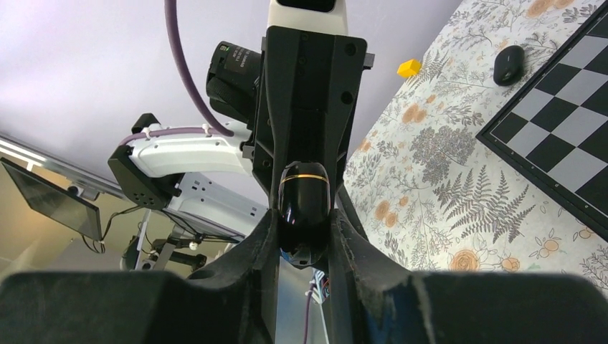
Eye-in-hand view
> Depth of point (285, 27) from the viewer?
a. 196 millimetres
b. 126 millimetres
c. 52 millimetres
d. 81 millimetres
a
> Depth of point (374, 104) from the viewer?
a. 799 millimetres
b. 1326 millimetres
a
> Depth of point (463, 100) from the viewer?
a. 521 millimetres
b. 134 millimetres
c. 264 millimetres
a
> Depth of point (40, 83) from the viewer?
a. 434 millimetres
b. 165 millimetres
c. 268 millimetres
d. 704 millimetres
d
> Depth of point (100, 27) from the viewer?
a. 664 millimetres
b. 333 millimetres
a
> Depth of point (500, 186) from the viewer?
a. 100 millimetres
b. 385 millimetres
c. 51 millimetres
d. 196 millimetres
b
